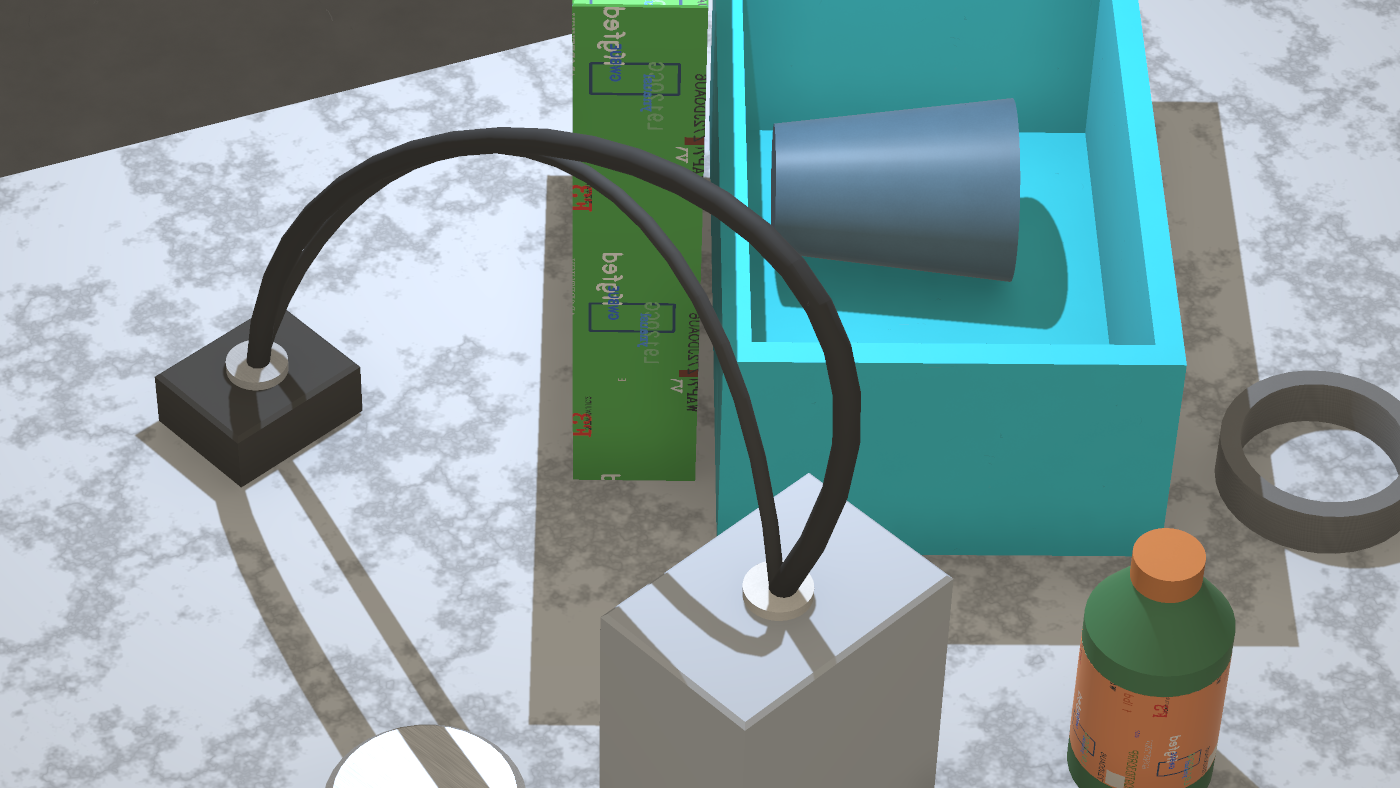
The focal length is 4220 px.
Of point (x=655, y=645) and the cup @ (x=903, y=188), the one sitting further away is the cup @ (x=903, y=188).
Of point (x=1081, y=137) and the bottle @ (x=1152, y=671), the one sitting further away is point (x=1081, y=137).
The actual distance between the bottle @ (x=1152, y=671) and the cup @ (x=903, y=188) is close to 1 ft.
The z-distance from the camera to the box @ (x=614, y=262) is 6 ft.
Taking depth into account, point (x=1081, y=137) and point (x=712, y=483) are 1 ft apart.
